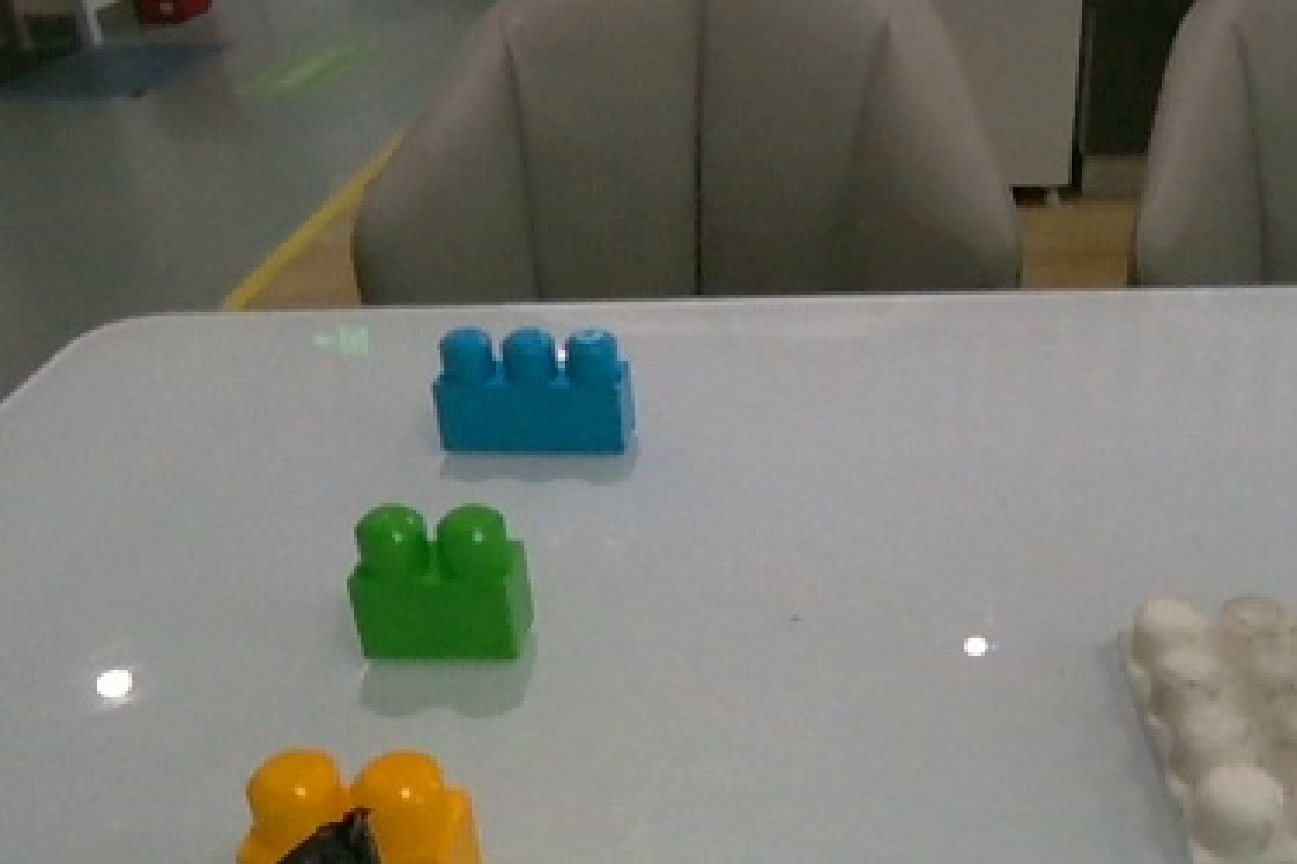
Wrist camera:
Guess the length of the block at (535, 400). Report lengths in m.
0.101m
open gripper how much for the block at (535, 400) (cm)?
6.2cm
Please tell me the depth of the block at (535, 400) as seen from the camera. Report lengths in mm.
706mm
